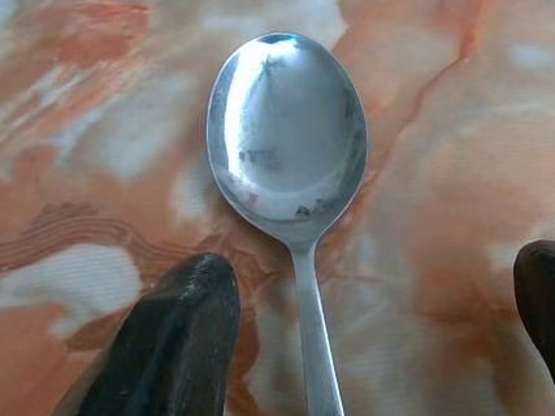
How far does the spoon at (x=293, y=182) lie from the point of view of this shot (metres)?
0.129 metres
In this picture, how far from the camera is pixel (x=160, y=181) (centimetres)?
14.7 centimetres
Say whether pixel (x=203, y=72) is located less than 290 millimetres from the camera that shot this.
yes
